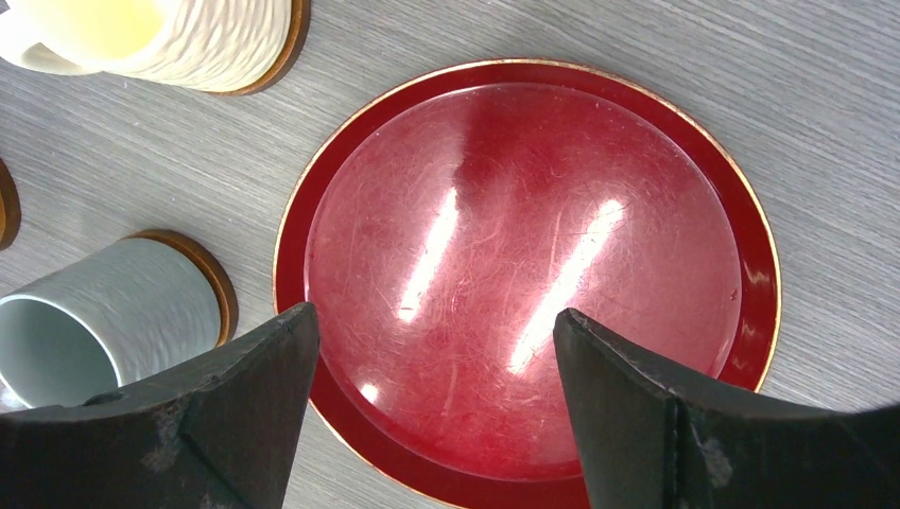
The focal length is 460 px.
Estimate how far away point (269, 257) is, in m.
0.325
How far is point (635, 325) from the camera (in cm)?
29.0
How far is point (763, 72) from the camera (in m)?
0.237
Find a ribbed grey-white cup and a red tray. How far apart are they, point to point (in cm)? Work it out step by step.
Ribbed grey-white cup: at (114, 318), depth ≈ 25.6 cm
Red tray: at (520, 193), depth ≈ 27.7 cm
Gap in the image plane ≈ 24.3 cm
Depth gap = 27.7 − 25.6 = 2.1 cm
Distance = √(gap in the image plane² + depth gap²) = √(24.3² + 2.1²) = 24.4 cm
